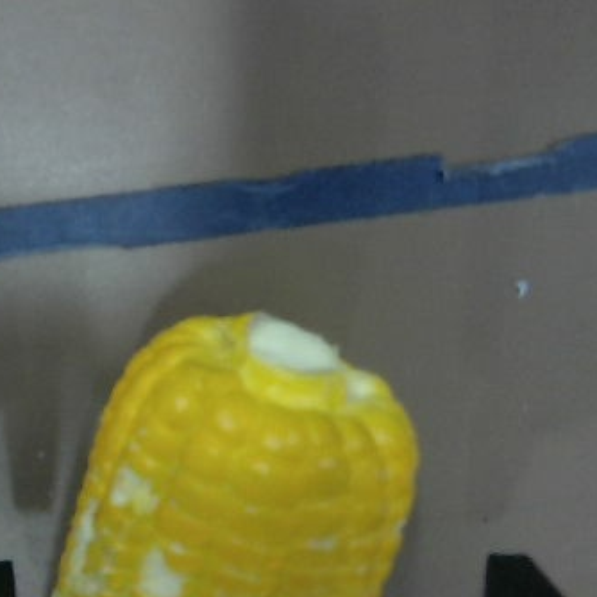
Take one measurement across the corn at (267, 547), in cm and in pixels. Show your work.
Real size ≈ 5.2 cm
Edges: (79, 495), (384, 579)
Size in pixels = sqrt((384 - 79)^2 + (579 - 495)^2) = 316 px
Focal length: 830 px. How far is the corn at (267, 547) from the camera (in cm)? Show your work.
Distance from the camera = focal length * real size / size in pixels = 830 * 5.2 / 316 = 13.7 cm
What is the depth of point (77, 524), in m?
0.144
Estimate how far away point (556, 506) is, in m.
0.173
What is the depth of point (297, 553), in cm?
12.7
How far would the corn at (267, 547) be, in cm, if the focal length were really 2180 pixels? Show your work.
Distance from the camera = focal length * real size / size in pixels = 2180 * 5.2 / 316 = 35.9 cm
